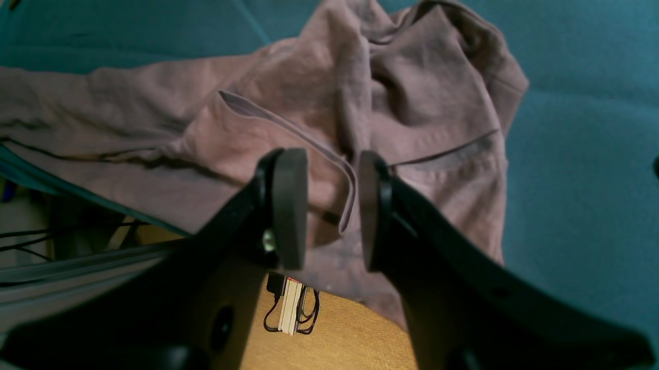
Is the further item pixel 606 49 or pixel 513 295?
pixel 606 49

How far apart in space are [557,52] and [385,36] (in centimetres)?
10.7

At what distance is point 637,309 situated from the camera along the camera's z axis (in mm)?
159

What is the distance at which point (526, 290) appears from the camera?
5.3 centimetres

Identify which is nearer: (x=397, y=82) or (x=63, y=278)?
(x=397, y=82)

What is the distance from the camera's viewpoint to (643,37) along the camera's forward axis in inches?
6.33

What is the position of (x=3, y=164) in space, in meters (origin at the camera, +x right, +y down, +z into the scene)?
(-0.424, -0.027, 0.356)

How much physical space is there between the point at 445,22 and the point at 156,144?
262mm

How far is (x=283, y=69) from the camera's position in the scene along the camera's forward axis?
18.8 centimetres

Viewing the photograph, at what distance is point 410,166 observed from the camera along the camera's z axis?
192mm

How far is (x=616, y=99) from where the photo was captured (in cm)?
16.4

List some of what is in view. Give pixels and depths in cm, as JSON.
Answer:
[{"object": "shirt", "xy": [412, 103], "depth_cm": 18.3}]

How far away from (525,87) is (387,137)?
8.5cm

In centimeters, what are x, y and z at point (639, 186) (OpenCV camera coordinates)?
(17.9, 0.1, 16.0)

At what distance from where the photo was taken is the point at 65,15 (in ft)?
1.124

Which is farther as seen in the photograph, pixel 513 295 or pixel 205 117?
pixel 205 117

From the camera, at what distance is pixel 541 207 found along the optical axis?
0.571 feet

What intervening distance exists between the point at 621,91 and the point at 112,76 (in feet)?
1.365
